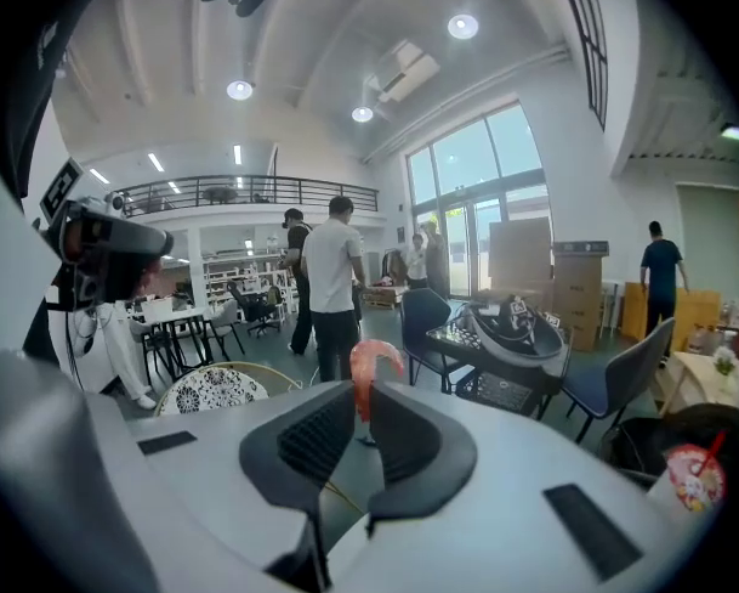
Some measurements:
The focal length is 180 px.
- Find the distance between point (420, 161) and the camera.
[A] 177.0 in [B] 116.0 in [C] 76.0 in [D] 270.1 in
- A
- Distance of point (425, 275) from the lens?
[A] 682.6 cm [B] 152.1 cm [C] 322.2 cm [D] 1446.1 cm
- C
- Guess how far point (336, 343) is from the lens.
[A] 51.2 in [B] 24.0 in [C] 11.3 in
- A
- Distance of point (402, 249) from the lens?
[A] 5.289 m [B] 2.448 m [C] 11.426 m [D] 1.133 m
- A
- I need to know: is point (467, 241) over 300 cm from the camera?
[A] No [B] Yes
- B
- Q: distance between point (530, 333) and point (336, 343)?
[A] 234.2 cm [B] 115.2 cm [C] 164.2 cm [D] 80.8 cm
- B
